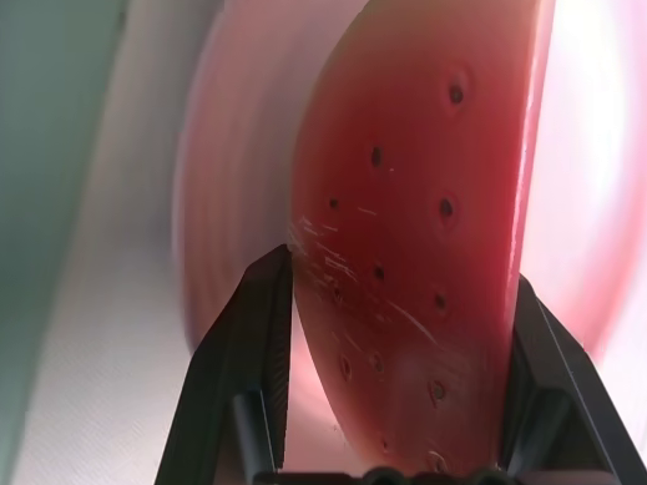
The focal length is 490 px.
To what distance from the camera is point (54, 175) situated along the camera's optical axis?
101 mm

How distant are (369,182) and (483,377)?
0.136 feet

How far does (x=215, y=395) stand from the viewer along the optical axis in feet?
0.254

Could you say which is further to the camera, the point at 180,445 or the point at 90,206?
the point at 90,206

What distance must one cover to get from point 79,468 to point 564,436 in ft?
0.343

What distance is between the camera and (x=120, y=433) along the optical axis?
0.120m

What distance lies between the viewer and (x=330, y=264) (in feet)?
0.353

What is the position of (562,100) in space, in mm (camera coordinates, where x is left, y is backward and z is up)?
(-91, -183, 54)

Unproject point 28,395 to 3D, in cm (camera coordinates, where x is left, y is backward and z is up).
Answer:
(6.3, -10.6, -3.3)

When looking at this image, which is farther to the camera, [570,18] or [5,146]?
[570,18]

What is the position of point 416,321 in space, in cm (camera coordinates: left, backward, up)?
(-1.8, -9.4, -1.5)

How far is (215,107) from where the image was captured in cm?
11.8

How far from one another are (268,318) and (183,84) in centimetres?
5.8

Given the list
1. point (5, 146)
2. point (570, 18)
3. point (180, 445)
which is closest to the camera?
point (180, 445)

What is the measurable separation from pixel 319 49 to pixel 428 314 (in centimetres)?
7.9

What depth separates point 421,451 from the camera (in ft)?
0.343

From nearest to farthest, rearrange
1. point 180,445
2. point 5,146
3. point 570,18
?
point 180,445, point 5,146, point 570,18

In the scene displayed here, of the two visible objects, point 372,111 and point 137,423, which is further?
point 137,423

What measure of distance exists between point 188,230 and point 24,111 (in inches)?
1.64

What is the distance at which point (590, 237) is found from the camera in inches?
8.33

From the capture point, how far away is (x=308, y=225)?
0.363 feet

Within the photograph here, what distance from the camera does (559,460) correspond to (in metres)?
0.080

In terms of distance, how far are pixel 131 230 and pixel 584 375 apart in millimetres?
96
